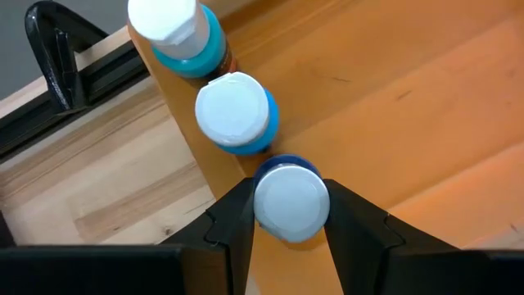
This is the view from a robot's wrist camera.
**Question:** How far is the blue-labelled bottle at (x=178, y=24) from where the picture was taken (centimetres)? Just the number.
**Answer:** 9.3

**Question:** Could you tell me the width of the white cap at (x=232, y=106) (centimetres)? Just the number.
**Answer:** 2.5

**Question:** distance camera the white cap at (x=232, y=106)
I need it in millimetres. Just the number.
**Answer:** 90

